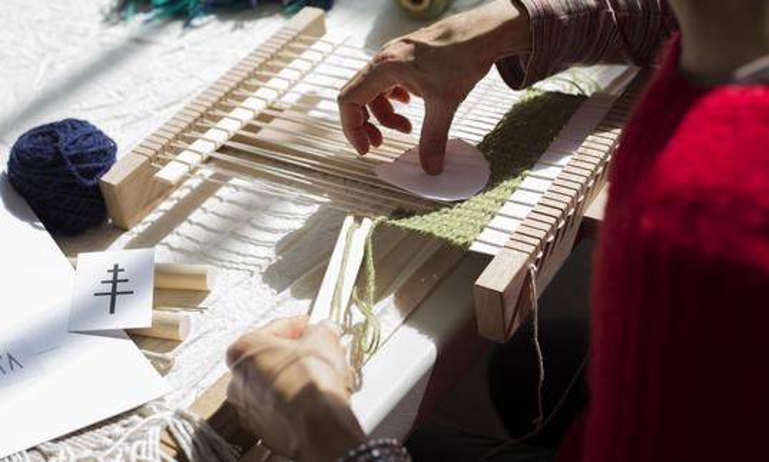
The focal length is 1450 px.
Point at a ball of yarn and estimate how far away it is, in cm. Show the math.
Position in the image: (63, 173)
Opposite edges: (55, 122), (73, 233)
Size in the image = √((73 - 55)² + (233 - 122)²) = 112 px
True size ≈ 8.8 cm
Distance = focal length × true size / size in the image = 1450 × 8.8 / 112 = 113.9 cm
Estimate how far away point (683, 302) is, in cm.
74.6
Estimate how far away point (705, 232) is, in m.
0.730
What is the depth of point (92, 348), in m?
1.027
